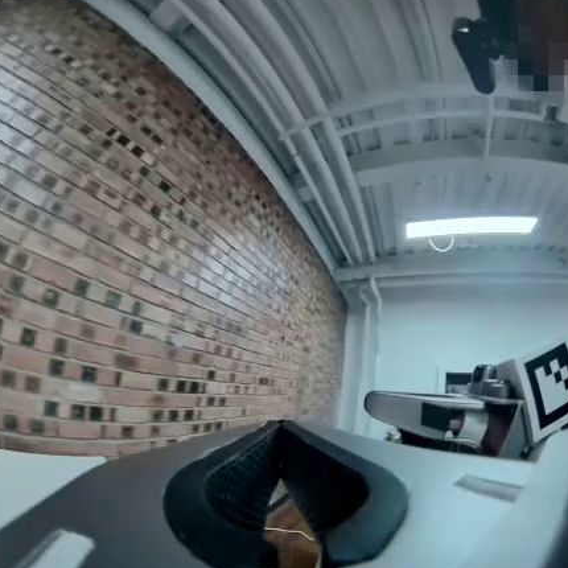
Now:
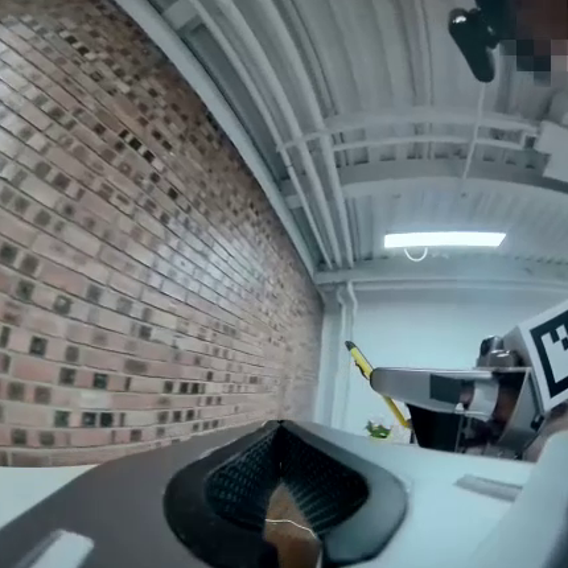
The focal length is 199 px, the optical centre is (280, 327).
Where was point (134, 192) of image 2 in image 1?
[122, 186]
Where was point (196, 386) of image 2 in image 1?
[195, 385]
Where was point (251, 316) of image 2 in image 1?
[260, 313]
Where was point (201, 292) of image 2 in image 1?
[199, 286]
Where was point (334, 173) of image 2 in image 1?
[345, 160]
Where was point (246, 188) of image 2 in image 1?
[250, 180]
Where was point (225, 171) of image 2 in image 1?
[224, 162]
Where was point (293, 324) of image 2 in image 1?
[311, 323]
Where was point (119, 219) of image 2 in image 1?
[107, 214]
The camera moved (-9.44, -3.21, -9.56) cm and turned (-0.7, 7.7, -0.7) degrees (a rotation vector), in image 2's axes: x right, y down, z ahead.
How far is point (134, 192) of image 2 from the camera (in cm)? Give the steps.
Same point in image 1: (122, 186)
Lens distortion: too large to triangulate
Depth by eye ≈ 51.1 cm
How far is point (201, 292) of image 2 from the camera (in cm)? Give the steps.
Same point in image 1: (199, 286)
Lens distortion: small
With the camera's turn undone = (199, 286) rotated by (0.7, -7.7, 0.7) degrees = (166, 279)
Parallax in x = 166 − 201 = -35 px
Pixels from centre = 166 − 280 = -114 px
Depth = (focal length × move right − pixels from centre × move ahead) / parallax = (199 × (-9.44) − (-114) × (-9.56)) / (-35) = (-1878.56 − 1089.84) / (-35) = -2968.4 / (-35) = 84.8 cm
